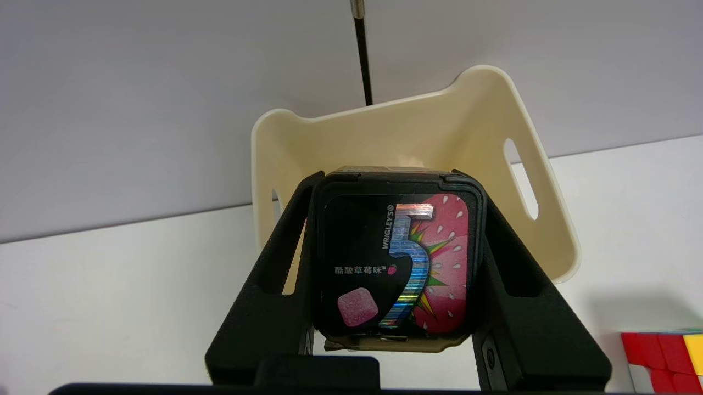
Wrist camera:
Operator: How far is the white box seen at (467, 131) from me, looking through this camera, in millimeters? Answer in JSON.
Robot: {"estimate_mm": 208}
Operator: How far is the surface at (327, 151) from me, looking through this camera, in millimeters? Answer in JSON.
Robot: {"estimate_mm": 205}
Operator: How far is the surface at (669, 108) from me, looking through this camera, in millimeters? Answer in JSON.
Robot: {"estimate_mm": 226}
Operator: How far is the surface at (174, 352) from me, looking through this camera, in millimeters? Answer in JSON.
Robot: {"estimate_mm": 256}
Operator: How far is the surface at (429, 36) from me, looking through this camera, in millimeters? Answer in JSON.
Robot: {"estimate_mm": 152}
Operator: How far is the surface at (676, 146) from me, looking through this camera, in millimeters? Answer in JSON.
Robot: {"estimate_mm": 267}
